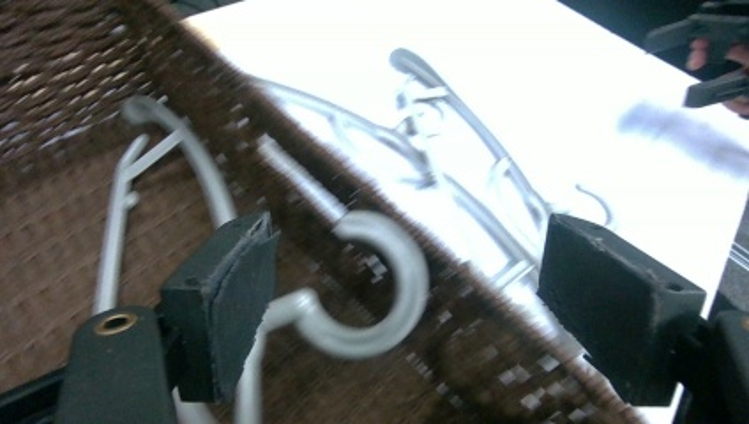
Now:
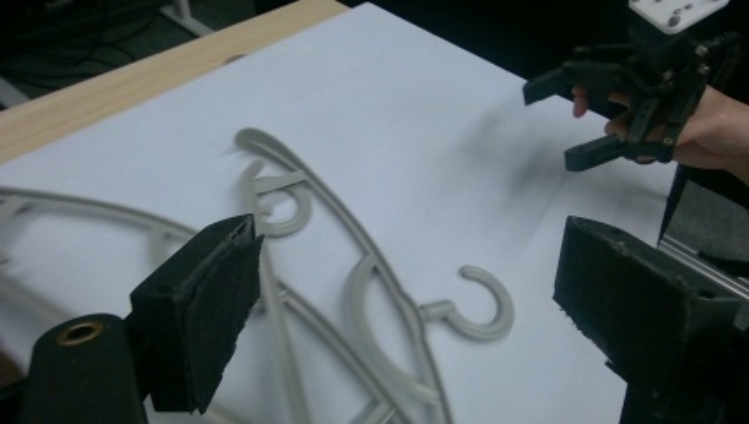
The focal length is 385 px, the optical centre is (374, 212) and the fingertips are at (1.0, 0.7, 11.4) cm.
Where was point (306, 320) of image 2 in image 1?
[460, 198]
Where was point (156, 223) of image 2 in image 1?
[337, 112]
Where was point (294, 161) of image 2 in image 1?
[437, 79]
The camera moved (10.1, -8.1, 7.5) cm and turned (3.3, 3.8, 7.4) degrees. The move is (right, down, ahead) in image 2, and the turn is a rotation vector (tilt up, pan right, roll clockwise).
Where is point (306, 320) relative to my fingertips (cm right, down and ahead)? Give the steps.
Same point in image 1: (460, 198)
Lens distortion: small
Corrected for the turn = (460, 198) rotated by (-3.3, -3.8, -7.4) degrees = (432, 211)
Parallax in x = 432 - 306 = 126 px
Pixels from centre = 432 - 374 = 58 px
Depth = (focal length × move right - pixels from centre × move ahead) / parallax = (385 × 10.1 - 58 × 7.5) / 126 = (3888.5 - 435) / 126 = 3453.5 / 126 = 27.4 cm
Right of the camera = (x - centre x) × depth / focal length = (306 - 374) × 27.4 / 385 = -4.8 cm
Down from the camera = (y - centre y) × depth / focal length = (320 - 212) × 27.4 / 385 = 7.7 cm
From the fingertips = (right, down, depth) - fingertips = (-4.8, 7.7, 27.4) - (1.0, 0.7, 11.4) = (-5.8, 7.0, 16.0) cm
Is that point where the fingertips would close? no
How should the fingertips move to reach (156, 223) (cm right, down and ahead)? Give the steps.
Same point in image 1: (337, 112)
Lens distortion: small
Corrected for the turn = (337, 112) rotated by (-3.3, -3.8, -7.4) degrees = (301, 142)
Parallax in x = 301 - 156 = 145 px
Pixels from centre = 301 - 374 = -73 px
Depth = (focal length × move right - pixels from centre × move ahead) / parallax = (385 × 10.1 - (-73) × 7.5) / 145 = (3888.5 - (-547.5)) / 145 = 4436 / 145 = 30.6 cm
Right of the camera ≈ -17.5 cm
Down from the camera ≈ 0.9 cm
From the fingertips = (right, down, depth) - fingertips = (-17.5, 0.9, 30.6) - (1.0, 0.7, 11.4) = (-18.5, 0.2, 19.2) cm
Is that point where the fingertips would close? no
